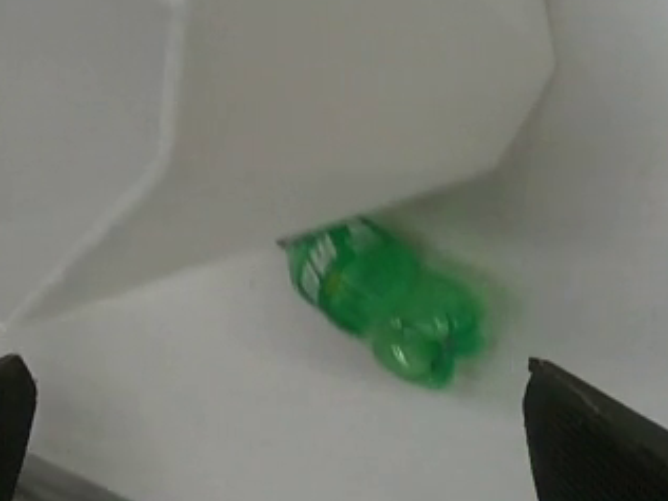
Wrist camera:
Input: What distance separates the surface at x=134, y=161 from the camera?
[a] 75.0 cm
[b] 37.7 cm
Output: b
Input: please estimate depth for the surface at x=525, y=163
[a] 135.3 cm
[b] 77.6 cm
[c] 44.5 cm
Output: c
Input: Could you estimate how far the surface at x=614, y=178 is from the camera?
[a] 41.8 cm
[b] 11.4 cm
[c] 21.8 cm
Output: a
